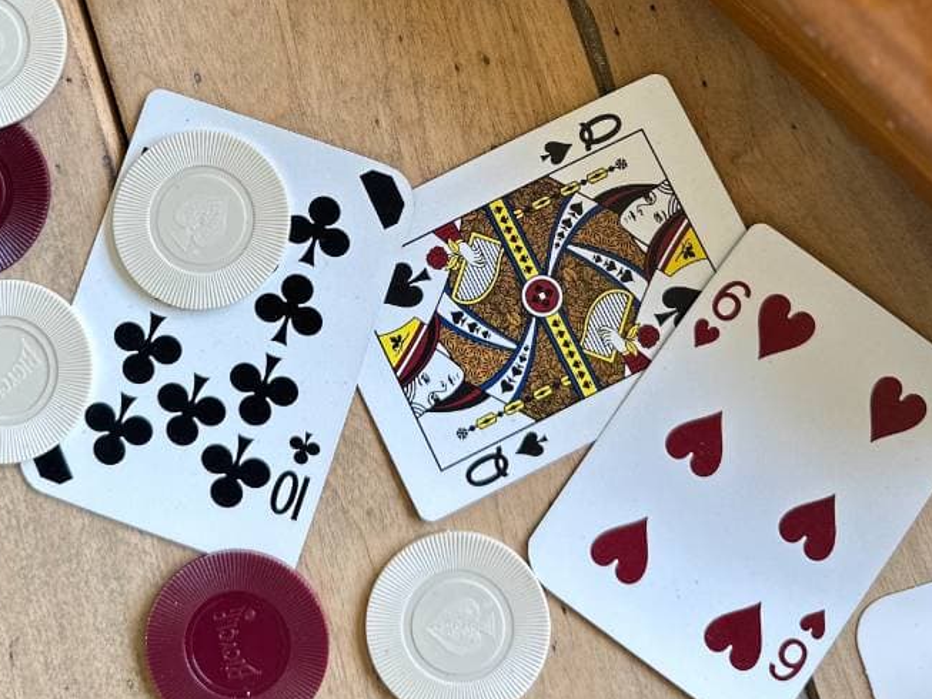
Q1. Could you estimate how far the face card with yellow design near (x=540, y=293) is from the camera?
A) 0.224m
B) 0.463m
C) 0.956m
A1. B)

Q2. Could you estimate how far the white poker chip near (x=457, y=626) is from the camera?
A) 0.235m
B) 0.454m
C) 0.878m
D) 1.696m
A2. B)

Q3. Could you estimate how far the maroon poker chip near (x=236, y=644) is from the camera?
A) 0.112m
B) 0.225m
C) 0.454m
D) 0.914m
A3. C)

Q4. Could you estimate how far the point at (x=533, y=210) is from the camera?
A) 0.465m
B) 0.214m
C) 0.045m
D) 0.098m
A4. A)

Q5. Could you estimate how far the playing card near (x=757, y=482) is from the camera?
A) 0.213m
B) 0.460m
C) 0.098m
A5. B)

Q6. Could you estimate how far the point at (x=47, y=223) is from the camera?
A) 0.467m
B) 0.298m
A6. A)

